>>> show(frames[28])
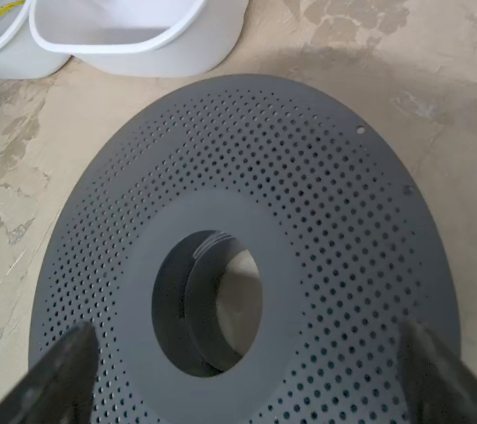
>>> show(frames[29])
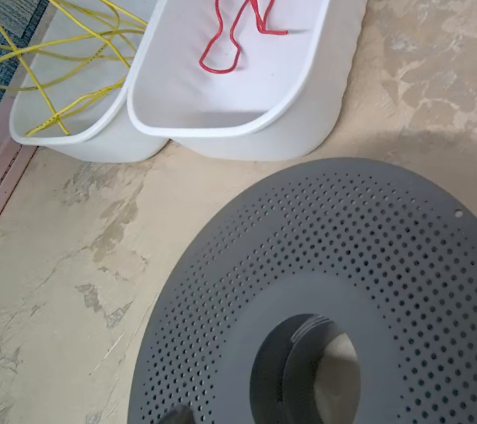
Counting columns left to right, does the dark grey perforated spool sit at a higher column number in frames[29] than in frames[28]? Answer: Yes.
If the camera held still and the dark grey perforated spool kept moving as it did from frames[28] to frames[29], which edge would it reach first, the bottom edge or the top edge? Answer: The bottom edge.
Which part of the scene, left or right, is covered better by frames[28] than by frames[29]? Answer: Right.
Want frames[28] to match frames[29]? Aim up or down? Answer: Up.
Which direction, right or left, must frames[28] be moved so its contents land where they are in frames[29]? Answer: Right.
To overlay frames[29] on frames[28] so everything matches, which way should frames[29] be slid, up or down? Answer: Up.
